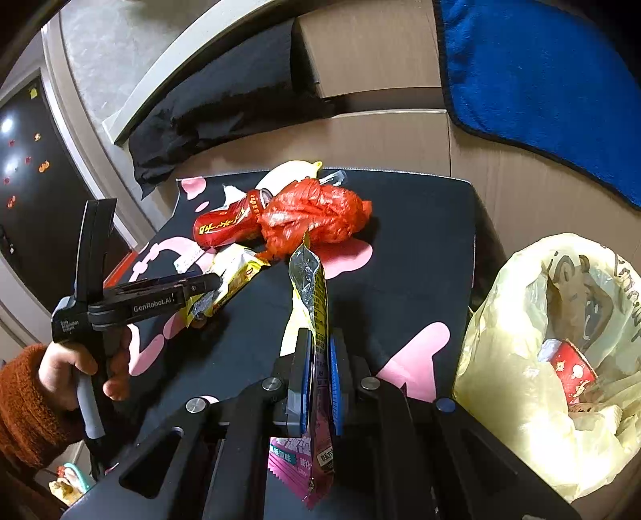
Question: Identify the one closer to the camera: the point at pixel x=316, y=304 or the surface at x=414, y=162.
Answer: The point at pixel x=316, y=304 is the nearer one.

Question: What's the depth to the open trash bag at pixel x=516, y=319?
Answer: 12.5 centimetres.

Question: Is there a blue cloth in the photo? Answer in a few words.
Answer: Yes, there is one.

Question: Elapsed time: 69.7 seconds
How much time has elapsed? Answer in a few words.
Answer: 69.7 seconds

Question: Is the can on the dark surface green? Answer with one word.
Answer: No

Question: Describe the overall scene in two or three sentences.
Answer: A black gripper holds a shiny wrapper above a dark surface with pink shapes, where a red can, a crumpled orange-red plastic bag and other wrappers are lying. A pale yellow bag with some trash inside stands open on the right. On the left, a hand in a brown sleeve is holding another black tool.

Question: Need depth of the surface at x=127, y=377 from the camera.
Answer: The camera is 16.0 centimetres from the surface at x=127, y=377.

